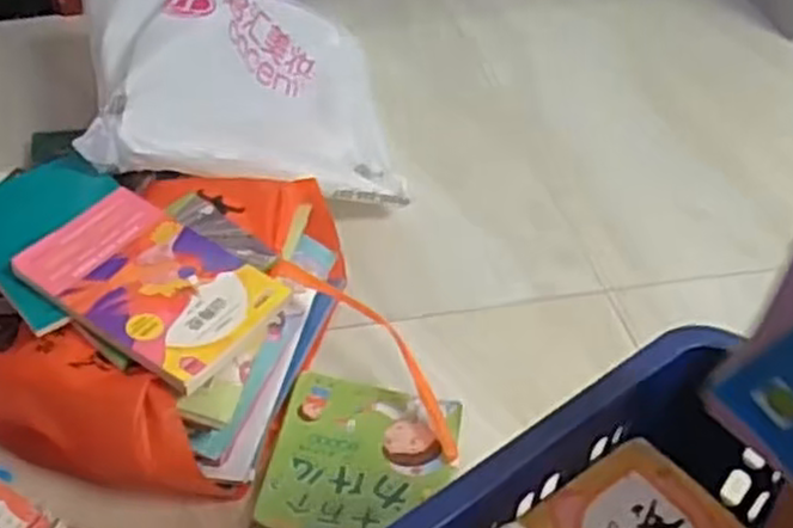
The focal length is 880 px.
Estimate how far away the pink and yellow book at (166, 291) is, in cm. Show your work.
Endpoints: (54, 230), (239, 350)
Actual span ≈ 20.7 cm
Apparent span = √((239 - 54)² + (350 - 230)²) = 221 px
Distance from the camera = focal length · actual span / apparent span = 880 · 20.7 / 221 = 82.4 cm
